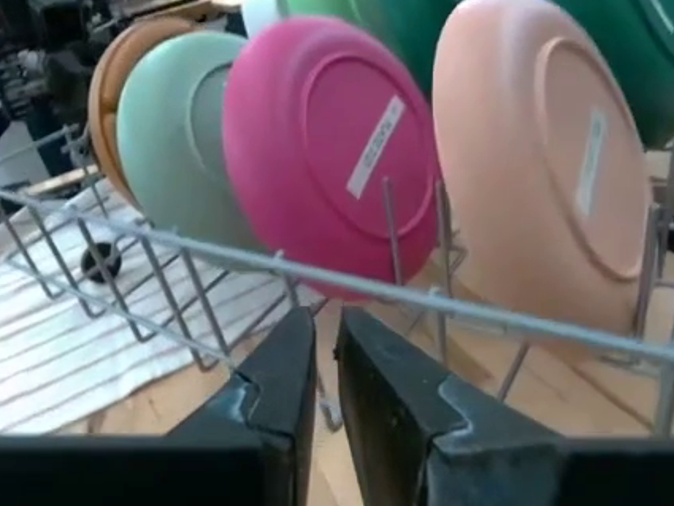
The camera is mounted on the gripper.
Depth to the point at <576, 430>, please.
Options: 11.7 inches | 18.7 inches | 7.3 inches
11.7 inches
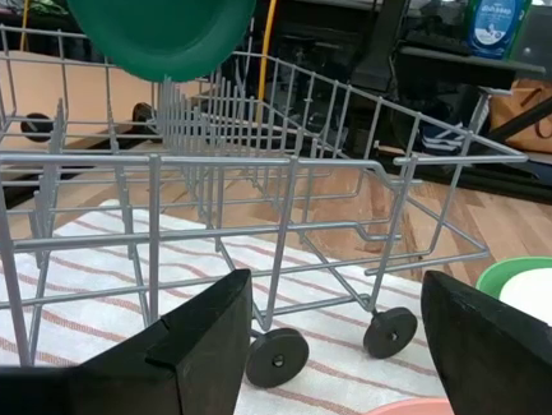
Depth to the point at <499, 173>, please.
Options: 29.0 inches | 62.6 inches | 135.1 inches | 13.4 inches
29.0 inches
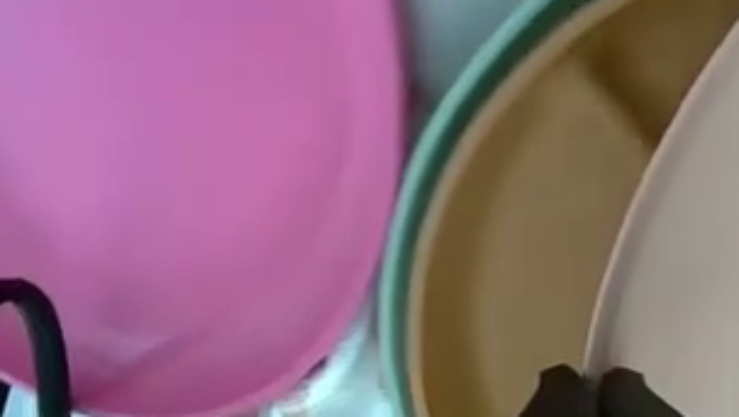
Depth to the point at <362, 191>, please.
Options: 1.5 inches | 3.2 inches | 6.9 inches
6.9 inches
